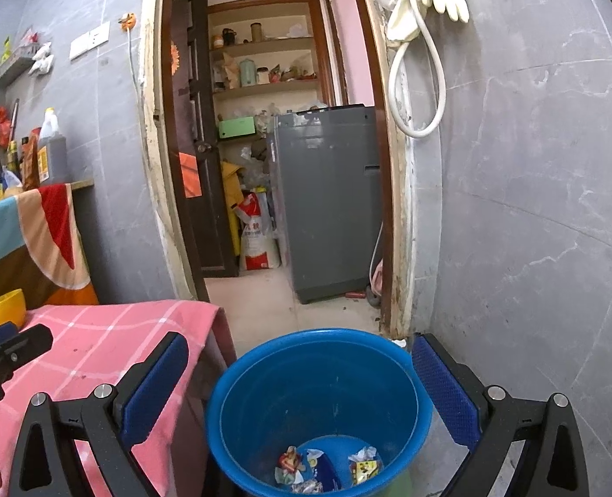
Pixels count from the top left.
Which one is deeper in the image, the spot at pixel (x=247, y=345) or the spot at pixel (x=401, y=282)? Answer in a sentence.

The spot at pixel (x=247, y=345) is more distant.

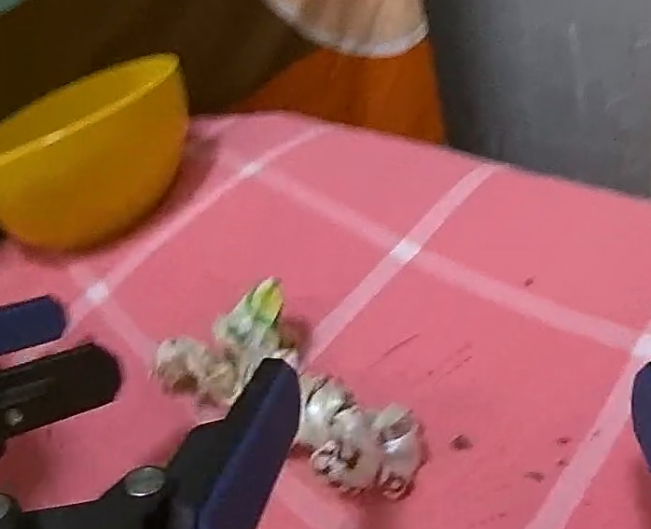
Which one is deeper in the image, the spot at pixel (x=75, y=379) or the spot at pixel (x=36, y=48)? Answer in a sentence.

The spot at pixel (x=36, y=48) is more distant.

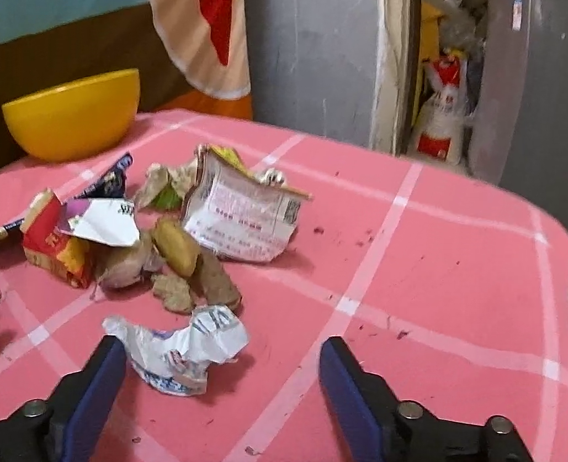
Which one is deeper in the image, the spot at pixel (x=16, y=89) or the spot at pixel (x=14, y=315)? Answer in a sentence.

The spot at pixel (x=16, y=89) is more distant.

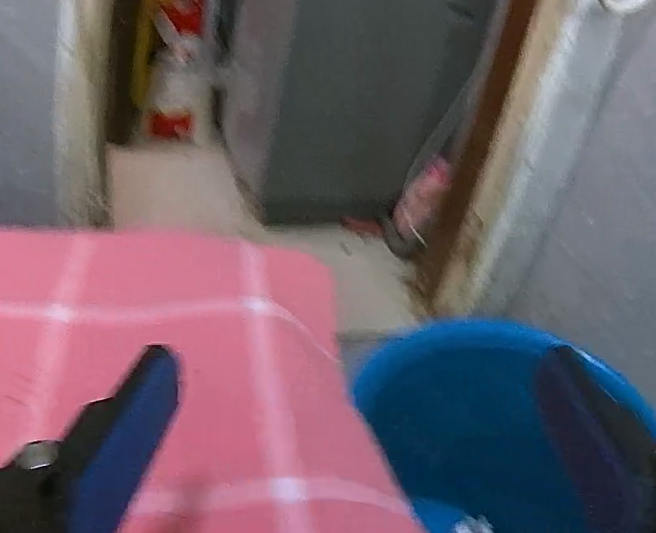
Which one is deeper in the image, the spot at pixel (x=250, y=114) or the spot at pixel (x=461, y=379)? Answer in a sentence.

The spot at pixel (x=250, y=114) is more distant.

